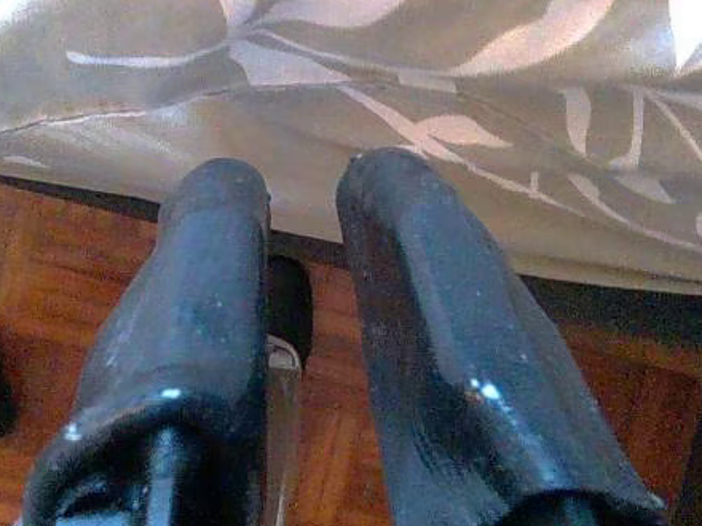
point (x=449, y=211) distance from viewpoint:
0.078 meters.
measured depth of point (x=313, y=99):
0.207 meters.
sensor-to-point (x=331, y=353) distance:
0.688 meters.
which nearer point (x=19, y=233) vs point (x=512, y=15):
Point (x=512, y=15).
